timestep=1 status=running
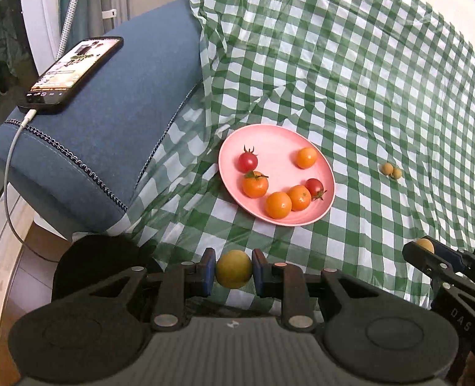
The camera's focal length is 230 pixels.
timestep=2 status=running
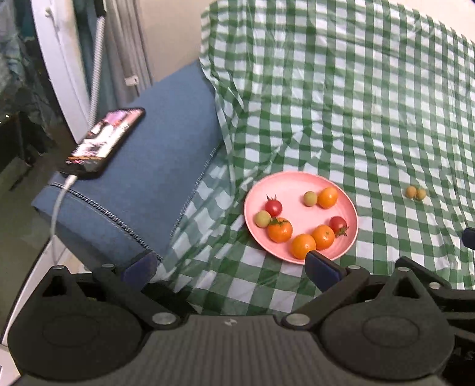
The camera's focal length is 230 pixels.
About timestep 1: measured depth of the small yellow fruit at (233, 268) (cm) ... 12.5
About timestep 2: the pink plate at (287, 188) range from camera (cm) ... 42.5
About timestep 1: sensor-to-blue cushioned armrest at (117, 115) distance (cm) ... 21.4
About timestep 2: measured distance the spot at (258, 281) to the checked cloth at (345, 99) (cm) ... 54.7
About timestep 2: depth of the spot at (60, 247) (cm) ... 80.7
